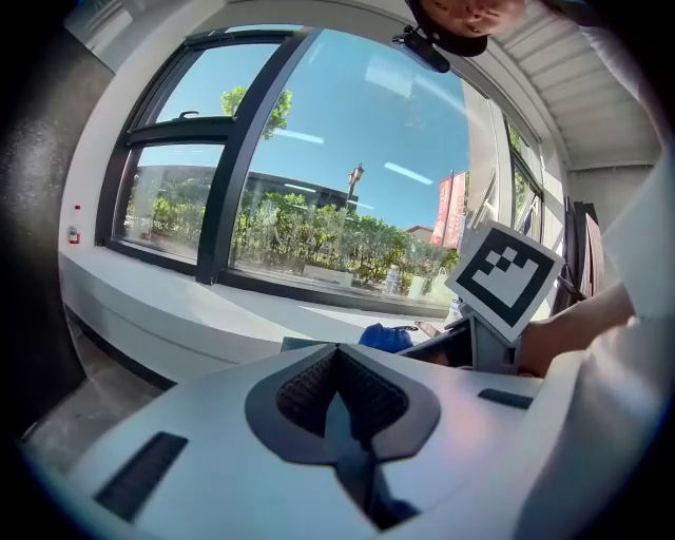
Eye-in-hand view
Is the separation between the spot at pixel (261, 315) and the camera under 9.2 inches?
no

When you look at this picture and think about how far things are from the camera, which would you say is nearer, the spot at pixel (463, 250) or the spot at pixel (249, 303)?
spot at pixel (249, 303)

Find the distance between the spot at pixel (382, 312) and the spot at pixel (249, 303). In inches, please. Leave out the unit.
22.2

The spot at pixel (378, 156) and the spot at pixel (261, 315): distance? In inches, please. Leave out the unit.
34.7

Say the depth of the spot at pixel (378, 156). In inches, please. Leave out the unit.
28.0

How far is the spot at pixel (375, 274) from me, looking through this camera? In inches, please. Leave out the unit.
31.7

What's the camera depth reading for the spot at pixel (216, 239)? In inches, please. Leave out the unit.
20.1

